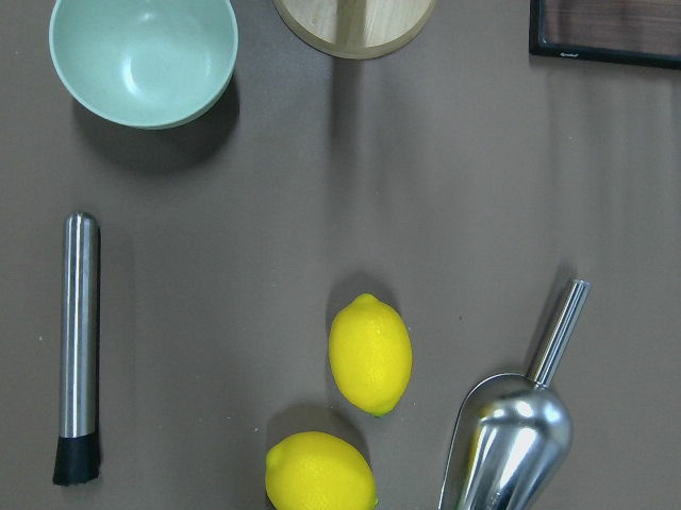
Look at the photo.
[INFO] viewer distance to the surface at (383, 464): 41 cm
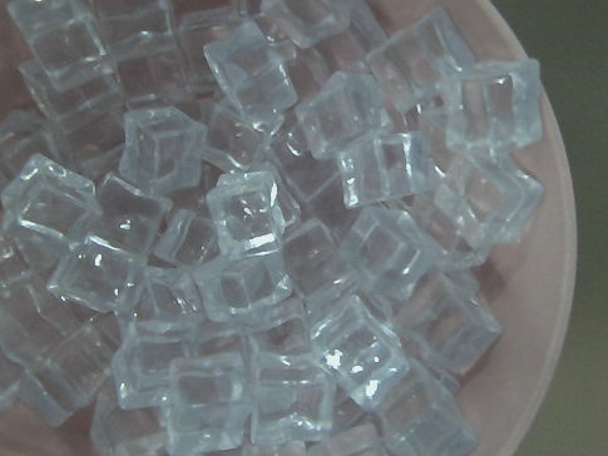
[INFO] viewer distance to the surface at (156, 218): 20 cm
